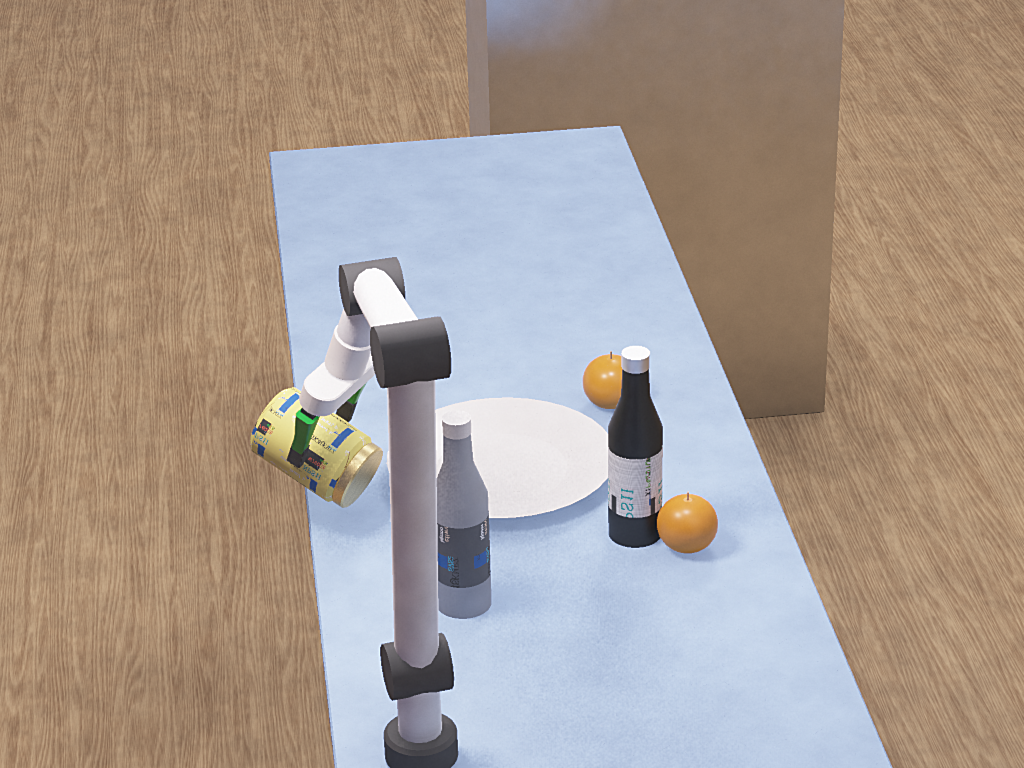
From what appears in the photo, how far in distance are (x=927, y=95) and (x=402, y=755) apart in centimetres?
349.9

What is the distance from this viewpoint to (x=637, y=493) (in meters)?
2.62

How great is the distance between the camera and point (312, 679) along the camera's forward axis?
362.6 centimetres

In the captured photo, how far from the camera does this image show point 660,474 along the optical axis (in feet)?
8.64

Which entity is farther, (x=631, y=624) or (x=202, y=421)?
(x=202, y=421)

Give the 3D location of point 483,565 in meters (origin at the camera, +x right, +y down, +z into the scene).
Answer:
(-0.030, 0.191, 2.530)

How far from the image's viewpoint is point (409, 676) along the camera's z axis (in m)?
2.27

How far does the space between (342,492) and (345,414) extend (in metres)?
0.10

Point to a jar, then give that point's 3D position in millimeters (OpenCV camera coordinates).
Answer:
[329,453], at (-200, 76, 2633)

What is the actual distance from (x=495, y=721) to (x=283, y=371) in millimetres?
2118

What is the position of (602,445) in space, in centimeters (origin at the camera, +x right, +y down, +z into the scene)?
(10.6, 7.2, 281.6)

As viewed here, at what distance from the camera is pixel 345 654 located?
98.48 inches

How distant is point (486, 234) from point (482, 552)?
0.91 m

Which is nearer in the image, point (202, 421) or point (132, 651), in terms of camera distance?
point (132, 651)

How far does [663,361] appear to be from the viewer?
3.02 metres

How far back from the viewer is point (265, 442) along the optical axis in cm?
265.4

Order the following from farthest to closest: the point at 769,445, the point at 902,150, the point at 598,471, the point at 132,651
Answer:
1. the point at 902,150
2. the point at 769,445
3. the point at 132,651
4. the point at 598,471

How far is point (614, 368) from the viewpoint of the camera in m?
2.89
